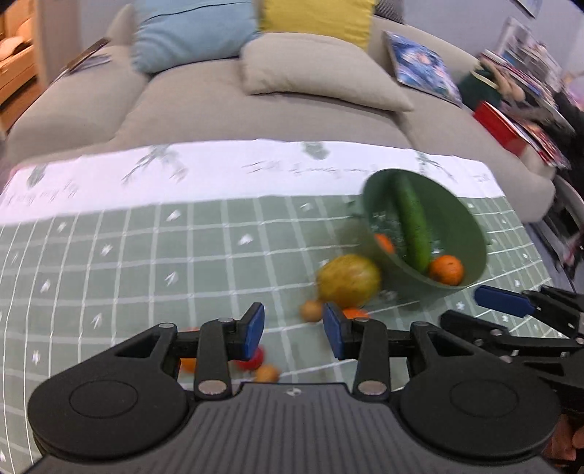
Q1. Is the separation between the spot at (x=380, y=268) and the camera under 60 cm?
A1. Yes.

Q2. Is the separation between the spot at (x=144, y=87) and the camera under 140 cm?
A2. Yes.

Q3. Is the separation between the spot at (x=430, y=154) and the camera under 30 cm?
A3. No.

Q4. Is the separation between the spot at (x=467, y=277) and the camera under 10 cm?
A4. No.

